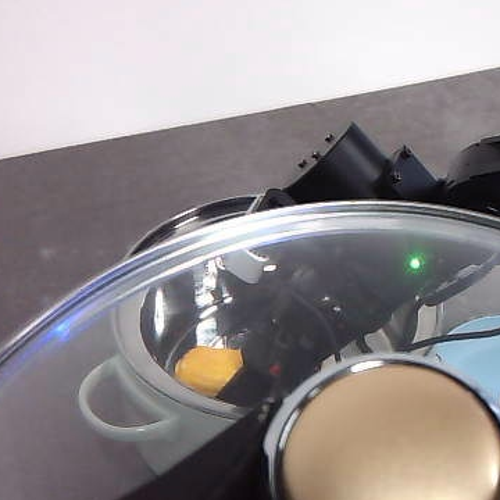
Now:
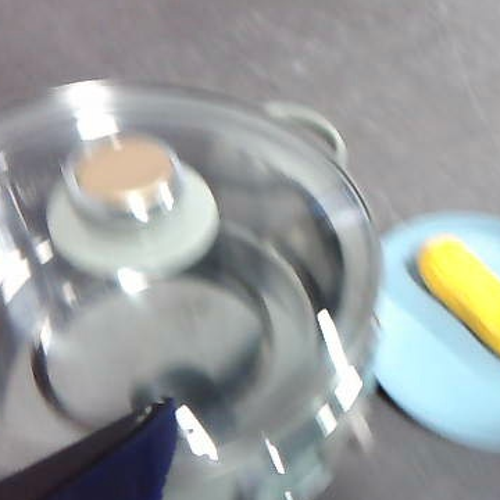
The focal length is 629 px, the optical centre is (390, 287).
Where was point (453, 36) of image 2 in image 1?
out of view
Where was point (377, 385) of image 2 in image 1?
hidden
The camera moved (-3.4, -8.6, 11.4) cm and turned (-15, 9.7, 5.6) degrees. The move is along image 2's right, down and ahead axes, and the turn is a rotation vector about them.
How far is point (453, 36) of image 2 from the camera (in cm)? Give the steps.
In image 1: out of view, so can't triangulate
Estimated depth: about 69.2 cm
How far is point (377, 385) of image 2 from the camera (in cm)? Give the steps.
In image 1: hidden, so can't triangulate
Estimated depth: about 44.4 cm
